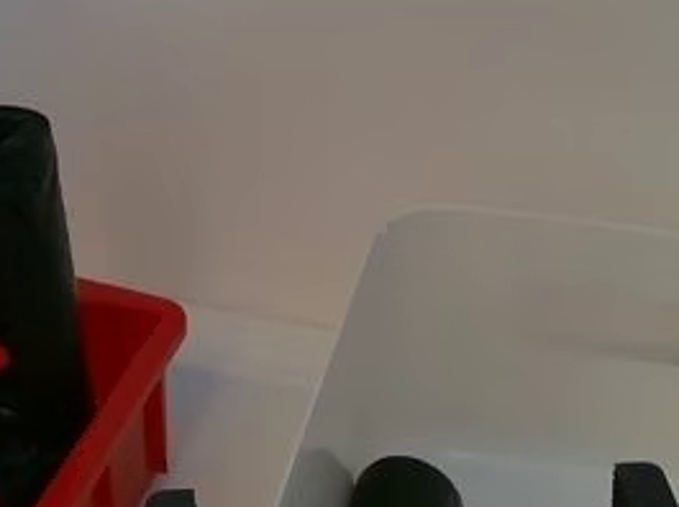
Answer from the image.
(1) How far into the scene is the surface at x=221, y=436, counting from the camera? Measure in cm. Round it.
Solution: 44 centimetres, roughly.
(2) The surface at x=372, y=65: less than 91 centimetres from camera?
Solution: Yes.
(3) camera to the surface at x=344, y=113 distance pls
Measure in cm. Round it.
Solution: Roughly 45 centimetres.
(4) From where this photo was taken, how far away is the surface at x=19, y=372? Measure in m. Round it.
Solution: 0.34 metres from the camera.
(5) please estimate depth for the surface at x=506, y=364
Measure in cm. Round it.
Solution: Estimated at 40 centimetres.
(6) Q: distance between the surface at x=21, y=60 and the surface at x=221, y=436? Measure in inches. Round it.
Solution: Looks like 8 inches.
